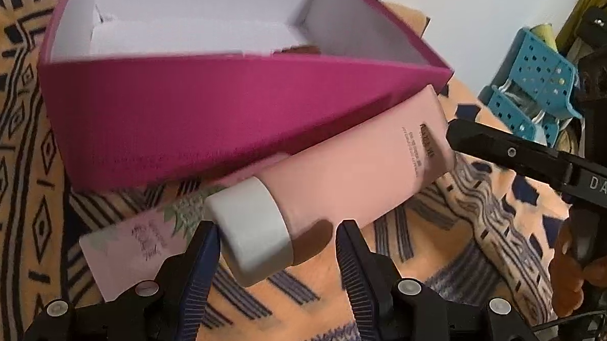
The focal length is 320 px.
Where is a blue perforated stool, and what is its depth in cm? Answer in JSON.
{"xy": [528, 84], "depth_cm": 70.1}
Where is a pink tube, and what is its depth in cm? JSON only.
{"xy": [360, 165], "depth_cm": 14.6}
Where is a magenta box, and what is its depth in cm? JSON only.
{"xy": [195, 115], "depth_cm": 16.9}
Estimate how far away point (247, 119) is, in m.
0.188
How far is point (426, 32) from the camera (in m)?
0.587
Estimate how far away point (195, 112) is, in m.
0.167
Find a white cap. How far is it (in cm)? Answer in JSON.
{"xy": [253, 235], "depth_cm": 11.2}
